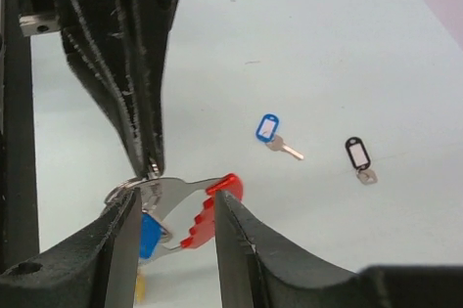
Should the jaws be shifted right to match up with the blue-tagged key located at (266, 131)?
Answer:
Yes.
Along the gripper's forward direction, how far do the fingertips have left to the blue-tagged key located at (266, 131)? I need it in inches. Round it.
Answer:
10
